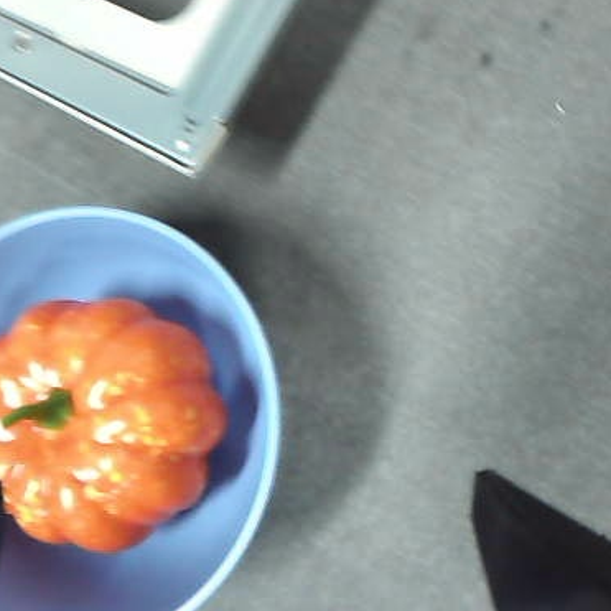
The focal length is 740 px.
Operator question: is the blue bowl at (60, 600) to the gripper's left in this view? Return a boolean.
true
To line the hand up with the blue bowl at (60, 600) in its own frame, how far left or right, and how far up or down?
left by 5.7 centimeters and down by 9.9 centimeters
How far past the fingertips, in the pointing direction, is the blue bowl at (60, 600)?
about 8.7 centimeters
